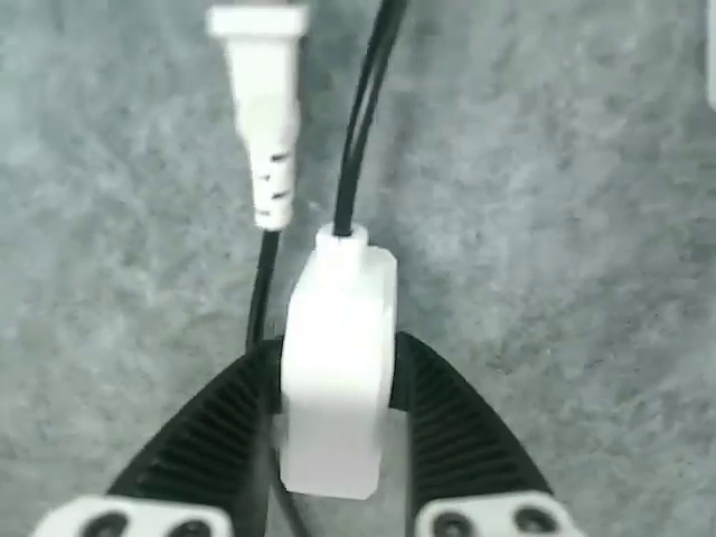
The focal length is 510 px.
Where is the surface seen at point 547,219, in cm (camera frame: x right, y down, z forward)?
(4.5, -1.0, 11.8)

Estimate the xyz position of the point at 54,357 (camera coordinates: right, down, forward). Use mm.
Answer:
(-77, 24, 132)

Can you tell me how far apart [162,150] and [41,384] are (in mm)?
76

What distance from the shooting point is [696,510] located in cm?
16.8

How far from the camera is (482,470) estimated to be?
86 mm

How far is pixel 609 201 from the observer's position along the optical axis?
0.382ft

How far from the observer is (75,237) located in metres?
0.117

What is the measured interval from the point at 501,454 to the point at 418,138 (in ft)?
0.211

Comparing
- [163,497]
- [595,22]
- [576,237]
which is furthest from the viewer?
[576,237]

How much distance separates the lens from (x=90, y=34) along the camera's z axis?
3.82 inches

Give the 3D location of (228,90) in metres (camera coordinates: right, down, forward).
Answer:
(-0.025, -0.035, 0.103)

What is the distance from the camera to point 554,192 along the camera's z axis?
115mm

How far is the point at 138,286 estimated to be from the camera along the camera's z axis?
0.123 meters

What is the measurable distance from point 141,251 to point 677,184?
0.405 feet

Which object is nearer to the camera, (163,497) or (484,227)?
(163,497)

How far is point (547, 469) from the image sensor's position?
0.511 ft

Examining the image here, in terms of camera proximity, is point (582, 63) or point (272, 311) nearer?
point (582, 63)

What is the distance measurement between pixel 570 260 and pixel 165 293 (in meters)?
0.099

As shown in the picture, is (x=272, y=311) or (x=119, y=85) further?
(x=272, y=311)

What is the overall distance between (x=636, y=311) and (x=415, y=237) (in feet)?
0.202

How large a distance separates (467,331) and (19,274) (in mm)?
110

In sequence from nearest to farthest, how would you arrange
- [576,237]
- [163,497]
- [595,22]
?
[163,497], [595,22], [576,237]

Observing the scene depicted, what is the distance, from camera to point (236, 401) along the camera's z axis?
101 mm
